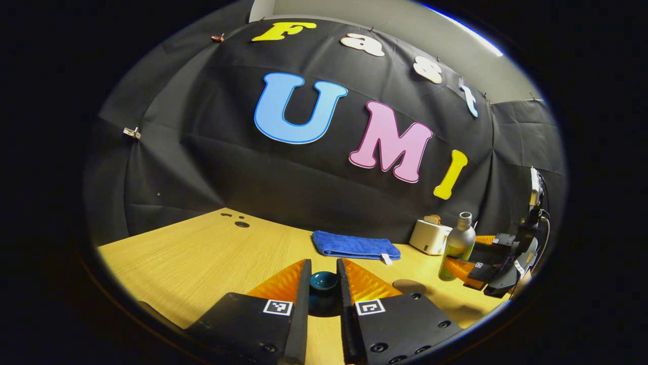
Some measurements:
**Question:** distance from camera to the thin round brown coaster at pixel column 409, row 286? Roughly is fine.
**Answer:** 11 inches.

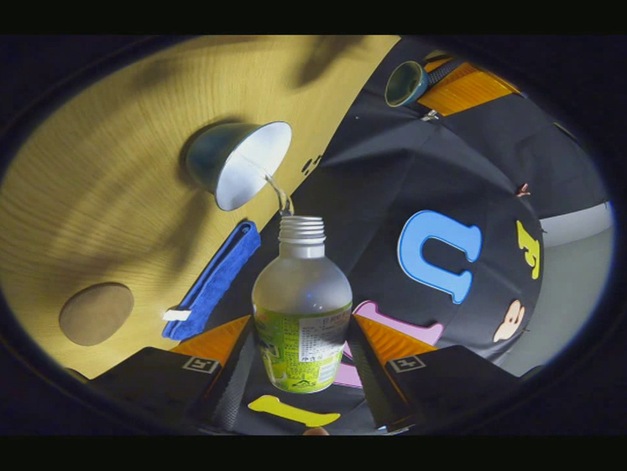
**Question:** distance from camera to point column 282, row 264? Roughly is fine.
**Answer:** 4 inches.

